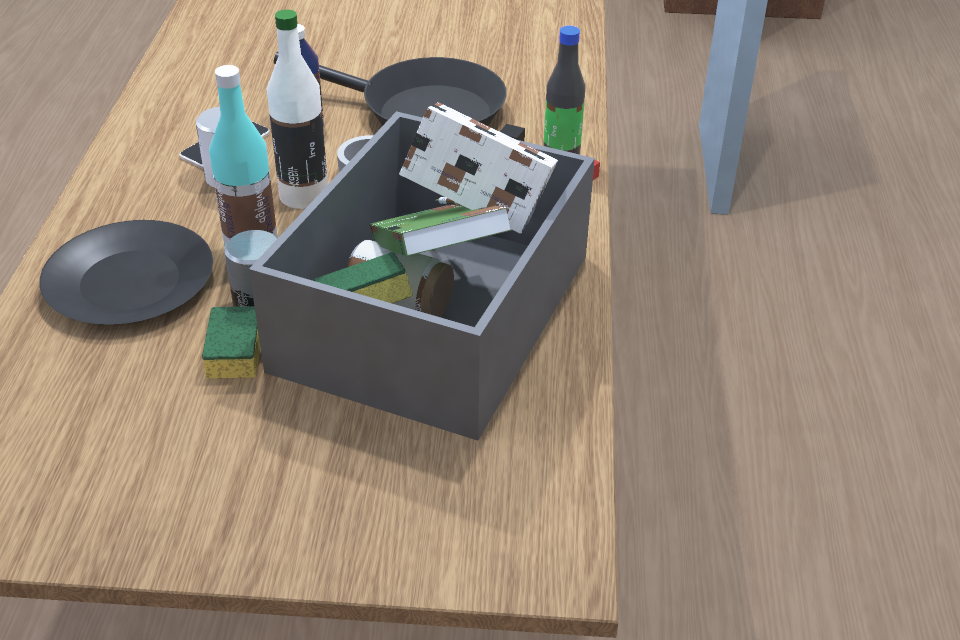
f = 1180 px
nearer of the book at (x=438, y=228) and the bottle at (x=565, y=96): book
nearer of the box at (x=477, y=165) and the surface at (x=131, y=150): box at (x=477, y=165)
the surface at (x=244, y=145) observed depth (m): 1.56
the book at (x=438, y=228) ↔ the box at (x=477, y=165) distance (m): 0.11
